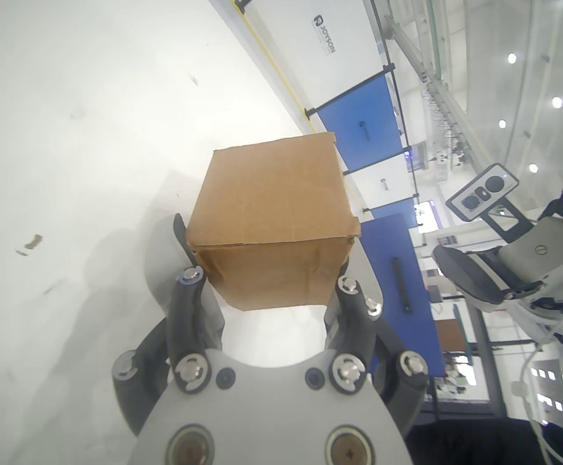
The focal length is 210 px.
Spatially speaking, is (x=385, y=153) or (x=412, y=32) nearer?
(x=385, y=153)

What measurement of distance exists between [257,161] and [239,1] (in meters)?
3.094

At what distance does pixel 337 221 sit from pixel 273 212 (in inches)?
1.22

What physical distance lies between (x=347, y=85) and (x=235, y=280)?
3350 millimetres

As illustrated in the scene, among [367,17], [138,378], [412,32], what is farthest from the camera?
[412,32]

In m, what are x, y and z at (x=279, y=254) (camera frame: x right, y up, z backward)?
(0.003, -0.010, -0.101)

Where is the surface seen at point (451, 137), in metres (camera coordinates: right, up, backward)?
(4.612, 2.467, -5.193)

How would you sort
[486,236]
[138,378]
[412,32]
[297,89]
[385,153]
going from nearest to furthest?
[138,378], [297,89], [385,153], [412,32], [486,236]

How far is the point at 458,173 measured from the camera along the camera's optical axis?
18.834ft

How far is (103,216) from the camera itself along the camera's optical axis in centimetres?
12.1

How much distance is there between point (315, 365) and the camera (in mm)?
62

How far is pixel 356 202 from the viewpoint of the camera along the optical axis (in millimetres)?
4533

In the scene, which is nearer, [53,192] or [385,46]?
[53,192]

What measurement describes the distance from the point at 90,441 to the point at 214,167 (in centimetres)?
15.8

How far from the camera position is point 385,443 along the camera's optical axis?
0.154 feet

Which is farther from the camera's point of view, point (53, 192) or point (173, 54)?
point (173, 54)

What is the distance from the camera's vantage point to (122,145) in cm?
13.9

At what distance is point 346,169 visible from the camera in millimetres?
3923

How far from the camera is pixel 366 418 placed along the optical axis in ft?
0.169

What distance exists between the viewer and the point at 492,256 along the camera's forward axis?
0.179m

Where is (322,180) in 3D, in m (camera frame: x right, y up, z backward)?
(0.026, 0.028, -0.114)

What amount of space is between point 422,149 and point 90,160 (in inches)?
289.16

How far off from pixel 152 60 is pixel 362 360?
26.0cm
